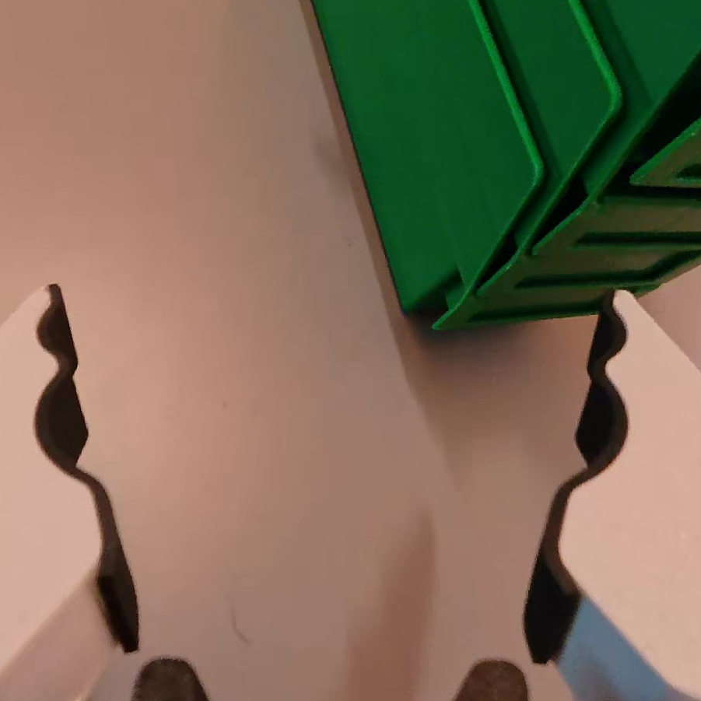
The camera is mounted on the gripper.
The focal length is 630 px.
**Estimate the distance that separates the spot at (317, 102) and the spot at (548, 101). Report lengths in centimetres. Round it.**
15 centimetres.

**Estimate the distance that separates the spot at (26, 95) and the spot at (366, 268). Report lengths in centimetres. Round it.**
15 centimetres.

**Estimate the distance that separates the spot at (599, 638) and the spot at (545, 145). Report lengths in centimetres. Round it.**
14 centimetres.

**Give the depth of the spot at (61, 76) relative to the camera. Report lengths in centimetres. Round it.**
24 centimetres.

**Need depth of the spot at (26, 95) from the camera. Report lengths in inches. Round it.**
9 inches.

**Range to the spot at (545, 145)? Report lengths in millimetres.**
174 millimetres.

